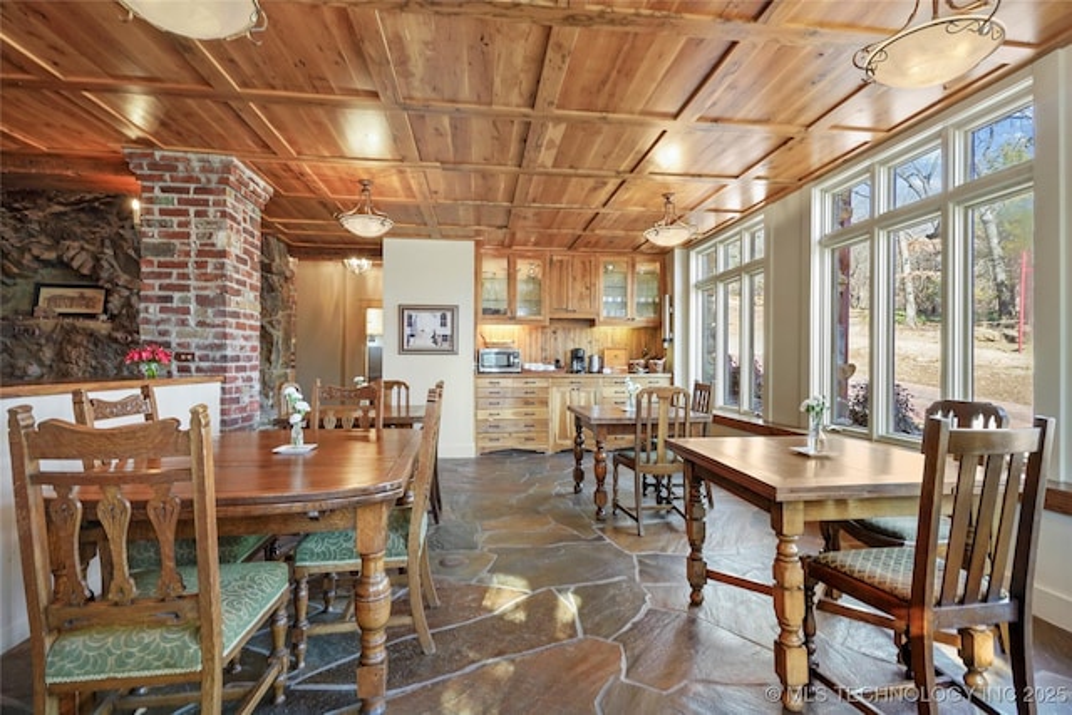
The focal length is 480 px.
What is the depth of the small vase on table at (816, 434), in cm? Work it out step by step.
Opposite edges: (817, 414), (815, 454)
Actual span ≈ 17.4 cm
Span in the image = sqrt((817 - 815)^2 + (454 - 414)^2) = 40 px
Distance from the camera = focal length * actual span / span in the image = 480 * 17.4 / 40 = 208.8 cm
